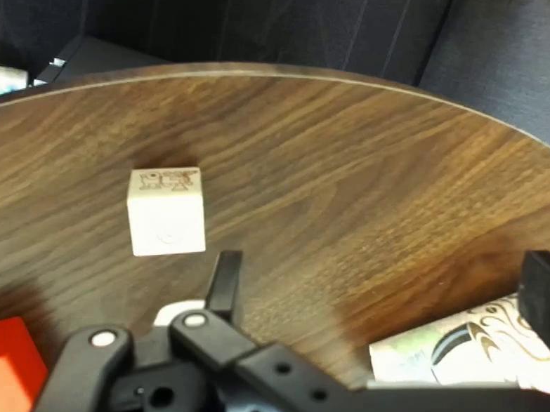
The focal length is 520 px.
Q: is there a red block here
A: yes
Q: Point to the white cube.
A: (166,222)
Q: Which is closest to the camera between the point at (200,321) and the point at (352,184)? Use a full sentence.
A: Out of the point at (200,321) and the point at (352,184), closest to the camera is the point at (200,321).
Q: Guess how far the point at (125,375) is from the lens. I need it in millimetres. Use a full sentence.
A: The estimated depth of the point at (125,375) from the camera is 102 mm.
